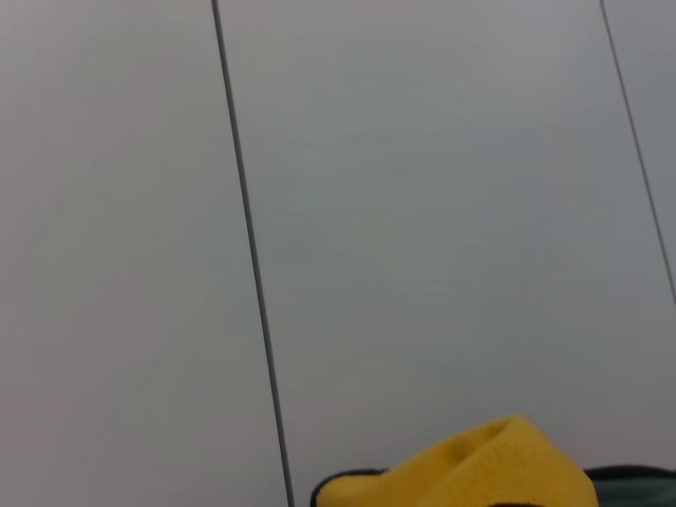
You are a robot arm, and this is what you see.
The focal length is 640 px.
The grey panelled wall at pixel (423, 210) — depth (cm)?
45.6 centimetres
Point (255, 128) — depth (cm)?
42.7 centimetres
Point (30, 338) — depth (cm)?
35.0 centimetres
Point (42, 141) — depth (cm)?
37.7 centimetres
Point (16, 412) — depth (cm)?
33.9 centimetres
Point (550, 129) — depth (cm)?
51.7 centimetres
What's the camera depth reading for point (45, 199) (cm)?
37.0 centimetres
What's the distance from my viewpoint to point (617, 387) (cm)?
48.7 centimetres
